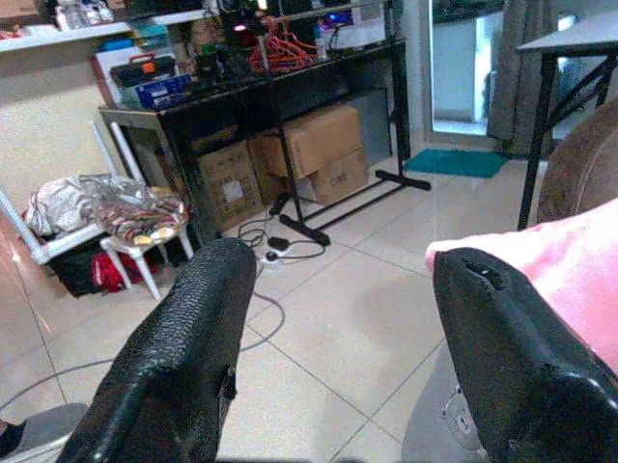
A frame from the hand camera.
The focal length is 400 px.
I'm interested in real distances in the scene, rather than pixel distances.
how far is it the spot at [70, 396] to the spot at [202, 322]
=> About 145.1 centimetres.
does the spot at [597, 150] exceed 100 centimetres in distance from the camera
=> no
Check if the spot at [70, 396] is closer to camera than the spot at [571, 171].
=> no
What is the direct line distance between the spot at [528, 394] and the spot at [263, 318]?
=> 134.7 centimetres or so.
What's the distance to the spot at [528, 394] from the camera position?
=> Depth: 6.2 centimetres.
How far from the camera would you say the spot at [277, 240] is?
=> The camera is 165.2 centimetres from the spot at [277, 240].
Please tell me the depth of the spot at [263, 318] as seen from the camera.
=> 136.4 centimetres or so.
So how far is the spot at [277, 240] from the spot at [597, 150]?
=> It's about 117.1 centimetres.
